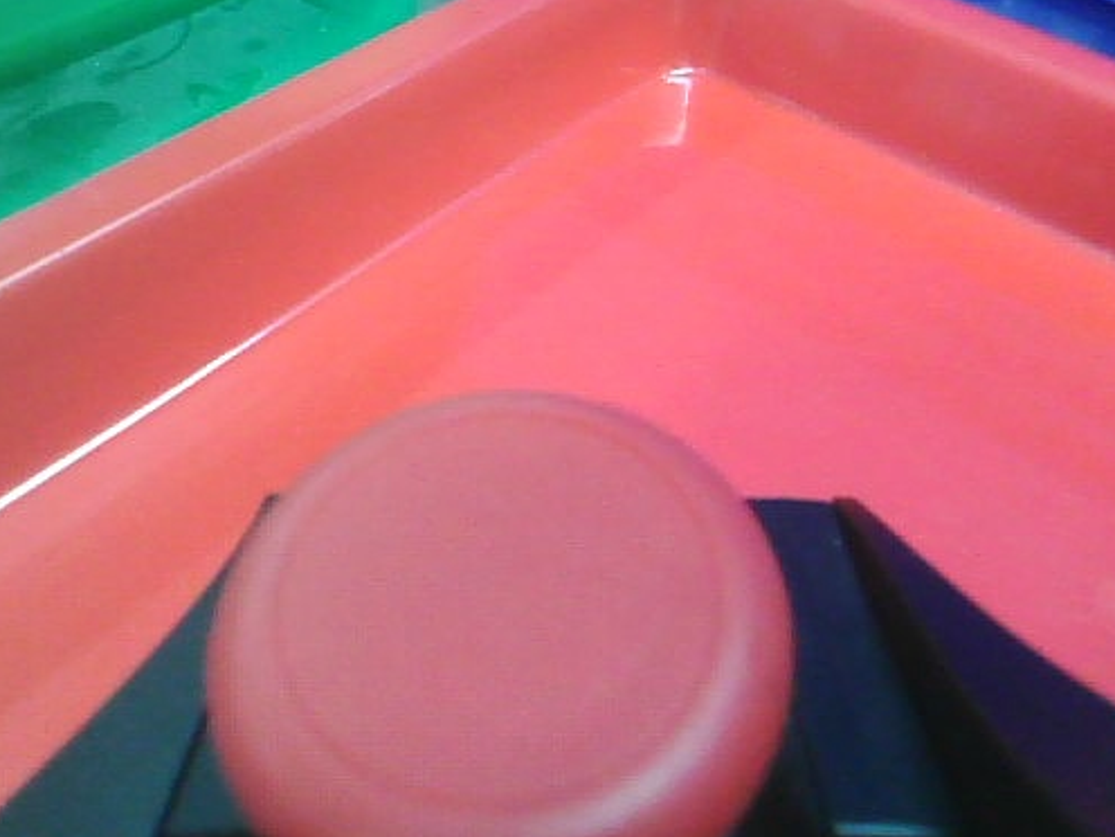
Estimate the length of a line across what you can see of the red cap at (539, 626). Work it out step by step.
Physical size: about 3.7 cm
Endpoints: (214, 626), (792, 626)
Apparent size = 792 - 214 = 578 px
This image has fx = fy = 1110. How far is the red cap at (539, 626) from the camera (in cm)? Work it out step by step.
Depth = focal length * physical size / apparent size = 1110 * 3.7 / 578 = 7.1 cm
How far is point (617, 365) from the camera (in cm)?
20.0
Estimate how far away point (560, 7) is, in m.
0.239
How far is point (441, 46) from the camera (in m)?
0.220
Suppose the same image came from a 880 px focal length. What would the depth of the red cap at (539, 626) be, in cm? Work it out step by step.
Depth = focal length * physical size / apparent size = 880 * 3.7 / 578 = 5.6 cm
